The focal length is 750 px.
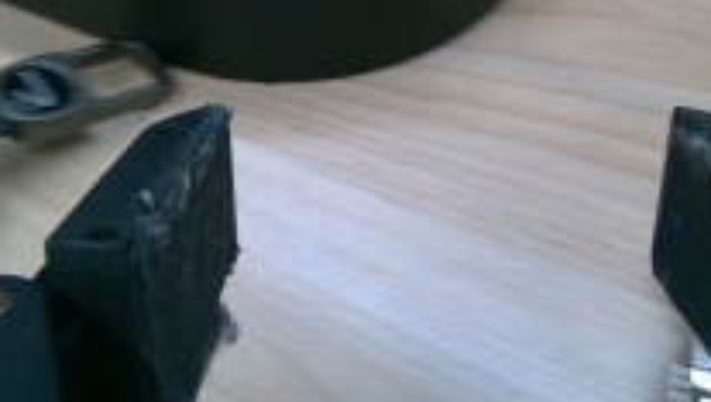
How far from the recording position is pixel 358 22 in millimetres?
179

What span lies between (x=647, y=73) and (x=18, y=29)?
0.173m

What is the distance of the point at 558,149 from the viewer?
0.590 ft

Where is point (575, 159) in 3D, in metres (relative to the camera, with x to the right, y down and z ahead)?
(0.053, -0.010, 0.178)

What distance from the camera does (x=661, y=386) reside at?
0.146m

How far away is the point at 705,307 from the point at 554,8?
13.9cm

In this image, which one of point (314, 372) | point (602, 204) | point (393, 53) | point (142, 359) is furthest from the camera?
point (393, 53)

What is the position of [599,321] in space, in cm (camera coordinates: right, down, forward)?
(5.0, 2.5, 15.4)

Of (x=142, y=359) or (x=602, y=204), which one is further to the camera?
(x=602, y=204)

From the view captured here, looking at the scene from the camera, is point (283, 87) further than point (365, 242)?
Yes

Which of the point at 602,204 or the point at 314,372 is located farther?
the point at 602,204

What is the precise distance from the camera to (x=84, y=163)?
0.181 metres

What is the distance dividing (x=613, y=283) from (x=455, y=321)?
1.39 inches

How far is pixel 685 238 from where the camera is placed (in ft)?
0.305

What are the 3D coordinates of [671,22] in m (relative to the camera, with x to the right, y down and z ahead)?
(0.090, -0.051, 0.205)

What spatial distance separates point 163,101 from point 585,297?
0.114 m

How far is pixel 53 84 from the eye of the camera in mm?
175

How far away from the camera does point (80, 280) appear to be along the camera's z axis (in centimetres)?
7.1

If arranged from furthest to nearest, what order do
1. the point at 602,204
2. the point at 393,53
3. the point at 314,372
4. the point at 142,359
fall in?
the point at 393,53
the point at 602,204
the point at 314,372
the point at 142,359

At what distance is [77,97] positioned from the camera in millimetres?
176

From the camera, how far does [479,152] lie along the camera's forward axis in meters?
0.180

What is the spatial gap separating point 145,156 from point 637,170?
0.126 metres
